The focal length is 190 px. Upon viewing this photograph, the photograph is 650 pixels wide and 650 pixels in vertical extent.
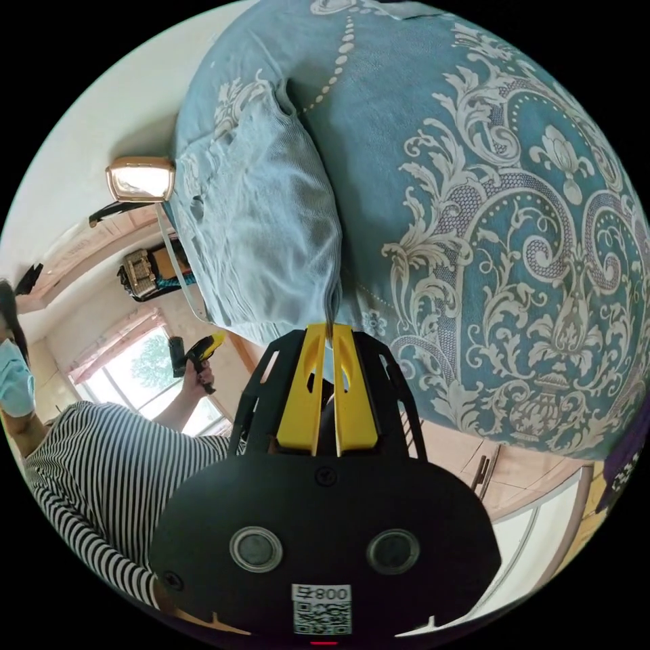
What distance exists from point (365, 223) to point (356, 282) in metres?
0.106

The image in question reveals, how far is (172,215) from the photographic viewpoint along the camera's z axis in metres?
1.132

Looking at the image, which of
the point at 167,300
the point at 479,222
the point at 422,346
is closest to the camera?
the point at 479,222

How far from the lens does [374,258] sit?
0.284 m

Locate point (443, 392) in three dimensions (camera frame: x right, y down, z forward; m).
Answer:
(0.208, 0.107, 0.301)

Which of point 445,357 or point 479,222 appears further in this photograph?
point 445,357

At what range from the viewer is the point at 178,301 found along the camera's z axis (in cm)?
360.0

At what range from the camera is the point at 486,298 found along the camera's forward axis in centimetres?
19.3

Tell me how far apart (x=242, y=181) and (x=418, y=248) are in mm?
451

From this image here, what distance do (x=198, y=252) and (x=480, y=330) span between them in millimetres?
1263

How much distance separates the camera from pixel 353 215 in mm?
265

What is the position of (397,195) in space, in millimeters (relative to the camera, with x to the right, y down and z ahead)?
(91, -181, 205)

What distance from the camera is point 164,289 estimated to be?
276.6 centimetres

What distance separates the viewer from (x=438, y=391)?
311 mm

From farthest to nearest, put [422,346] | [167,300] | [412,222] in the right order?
[167,300] → [422,346] → [412,222]

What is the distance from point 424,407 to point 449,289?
25.2 cm

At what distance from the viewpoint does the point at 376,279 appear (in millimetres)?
300

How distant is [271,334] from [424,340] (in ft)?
1.750

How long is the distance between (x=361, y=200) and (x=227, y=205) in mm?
473

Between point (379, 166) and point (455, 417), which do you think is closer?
point (379, 166)

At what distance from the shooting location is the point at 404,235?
0.232 metres

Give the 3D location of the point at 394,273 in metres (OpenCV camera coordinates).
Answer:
(0.100, -0.090, 0.274)
